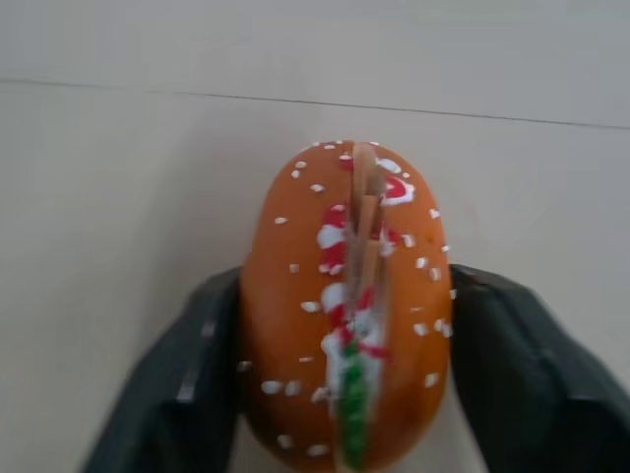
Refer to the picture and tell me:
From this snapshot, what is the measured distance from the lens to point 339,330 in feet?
0.213

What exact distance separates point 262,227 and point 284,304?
0.82 inches

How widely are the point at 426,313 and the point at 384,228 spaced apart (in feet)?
0.058

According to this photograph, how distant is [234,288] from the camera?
3.11 inches

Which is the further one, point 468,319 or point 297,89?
point 297,89

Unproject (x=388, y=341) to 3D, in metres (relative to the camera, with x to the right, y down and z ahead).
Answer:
(0.013, 0.018, 0.066)

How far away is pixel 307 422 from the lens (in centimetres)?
6.5

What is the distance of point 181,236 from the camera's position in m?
0.118

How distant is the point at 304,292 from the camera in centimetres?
6.8

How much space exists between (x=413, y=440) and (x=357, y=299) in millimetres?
30

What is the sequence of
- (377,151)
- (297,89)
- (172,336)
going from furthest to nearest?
(297,89) > (377,151) > (172,336)

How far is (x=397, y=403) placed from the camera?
6.6cm

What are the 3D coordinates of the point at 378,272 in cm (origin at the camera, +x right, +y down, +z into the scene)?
(1.2, 0.6, 7.0)

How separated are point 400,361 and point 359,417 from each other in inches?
0.45

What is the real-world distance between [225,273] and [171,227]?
1.73 inches

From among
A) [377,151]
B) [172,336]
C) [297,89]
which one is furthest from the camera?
[297,89]

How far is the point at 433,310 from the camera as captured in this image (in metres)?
0.073

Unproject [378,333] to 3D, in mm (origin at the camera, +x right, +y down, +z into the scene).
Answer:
(12, 16, 66)

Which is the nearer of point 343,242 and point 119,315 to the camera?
point 343,242

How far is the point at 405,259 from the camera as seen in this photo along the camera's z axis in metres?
0.073

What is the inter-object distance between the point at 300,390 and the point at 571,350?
0.044 m

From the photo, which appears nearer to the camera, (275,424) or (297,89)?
(275,424)

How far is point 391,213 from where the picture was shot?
0.077 metres
